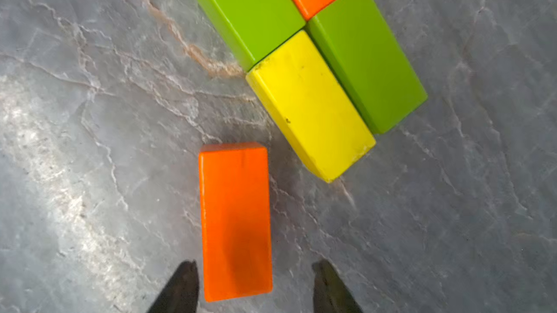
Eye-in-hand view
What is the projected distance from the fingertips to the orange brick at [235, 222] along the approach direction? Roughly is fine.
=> Roughly 1 in.
